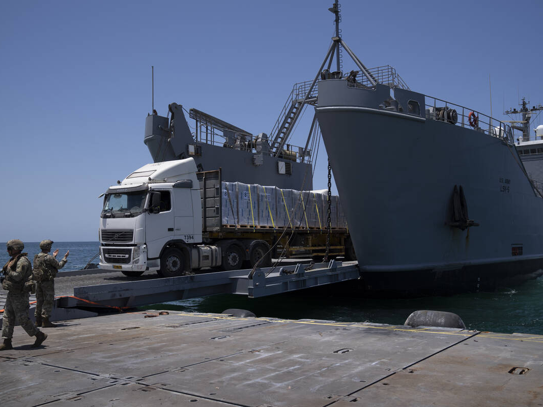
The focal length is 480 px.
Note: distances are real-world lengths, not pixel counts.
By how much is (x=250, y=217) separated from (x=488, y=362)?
1095 cm

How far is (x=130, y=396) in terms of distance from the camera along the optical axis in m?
4.73

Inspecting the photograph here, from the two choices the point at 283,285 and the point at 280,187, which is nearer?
the point at 283,285

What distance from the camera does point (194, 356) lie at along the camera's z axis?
6.47 meters

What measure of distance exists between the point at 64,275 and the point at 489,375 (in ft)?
43.2

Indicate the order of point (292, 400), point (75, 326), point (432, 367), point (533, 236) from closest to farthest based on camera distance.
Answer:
point (292, 400)
point (432, 367)
point (75, 326)
point (533, 236)

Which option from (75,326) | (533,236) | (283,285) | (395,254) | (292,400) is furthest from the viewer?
(533,236)

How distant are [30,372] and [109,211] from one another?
8.06m

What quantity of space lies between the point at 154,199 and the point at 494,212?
13.2 m

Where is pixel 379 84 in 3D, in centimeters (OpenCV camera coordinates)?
(342, -375, 1516)

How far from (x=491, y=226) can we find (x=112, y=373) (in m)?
16.7

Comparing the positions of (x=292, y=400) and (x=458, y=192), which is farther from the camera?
(x=458, y=192)

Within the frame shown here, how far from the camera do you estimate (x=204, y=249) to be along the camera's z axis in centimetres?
1443

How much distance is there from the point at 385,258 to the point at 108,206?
8.76 m

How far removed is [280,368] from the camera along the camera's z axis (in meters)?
5.79

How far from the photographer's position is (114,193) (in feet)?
44.9

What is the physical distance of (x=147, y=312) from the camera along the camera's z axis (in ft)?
36.6

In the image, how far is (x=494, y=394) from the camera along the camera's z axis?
4669 mm

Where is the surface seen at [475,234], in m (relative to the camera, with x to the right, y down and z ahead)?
(7.54, 1.14, 17.79)

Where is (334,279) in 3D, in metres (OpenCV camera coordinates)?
(1.95, 2.37, 14.92)

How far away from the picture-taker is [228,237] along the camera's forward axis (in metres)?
15.8

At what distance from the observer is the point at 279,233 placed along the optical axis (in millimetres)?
17223

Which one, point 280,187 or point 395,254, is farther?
point 280,187
